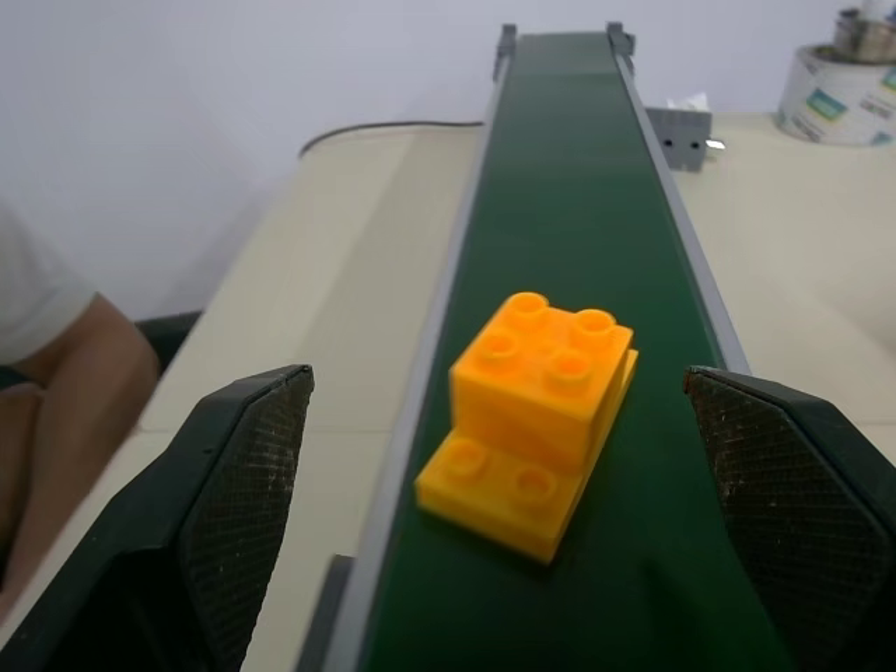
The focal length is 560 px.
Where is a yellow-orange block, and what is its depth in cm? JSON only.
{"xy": [538, 419], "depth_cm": 11.0}
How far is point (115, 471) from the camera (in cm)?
23.3
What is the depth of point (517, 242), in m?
0.201
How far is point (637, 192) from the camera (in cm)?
22.8
